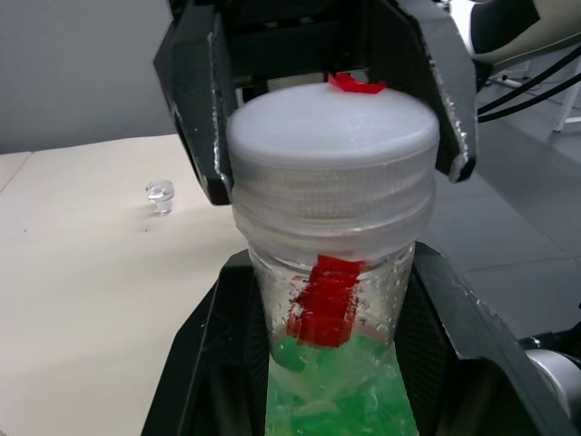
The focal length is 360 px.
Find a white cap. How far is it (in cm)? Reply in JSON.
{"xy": [333, 163], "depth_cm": 5.1}
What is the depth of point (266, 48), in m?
0.11
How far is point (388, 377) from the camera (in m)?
0.08
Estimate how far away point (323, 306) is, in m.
0.06
